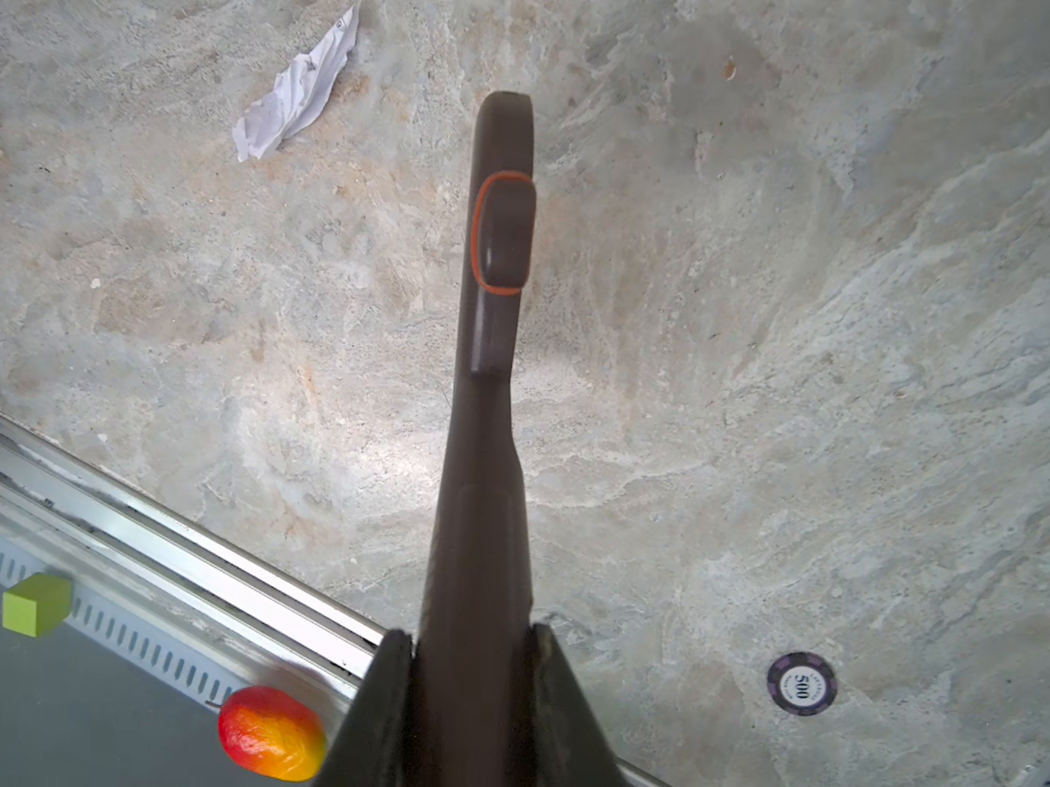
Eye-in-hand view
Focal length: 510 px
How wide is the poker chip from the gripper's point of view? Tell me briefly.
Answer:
The poker chip: about 40 mm.
